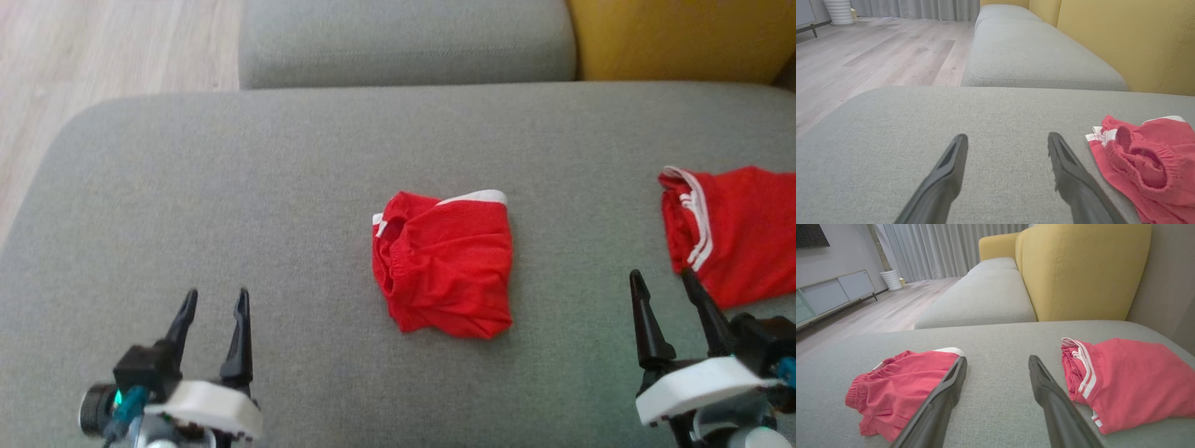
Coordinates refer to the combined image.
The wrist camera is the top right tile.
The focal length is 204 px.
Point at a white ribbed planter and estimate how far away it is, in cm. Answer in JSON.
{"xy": [839, 9], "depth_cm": 255.1}
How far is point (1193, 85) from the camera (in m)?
0.615
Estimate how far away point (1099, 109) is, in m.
0.392
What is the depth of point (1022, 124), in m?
0.336
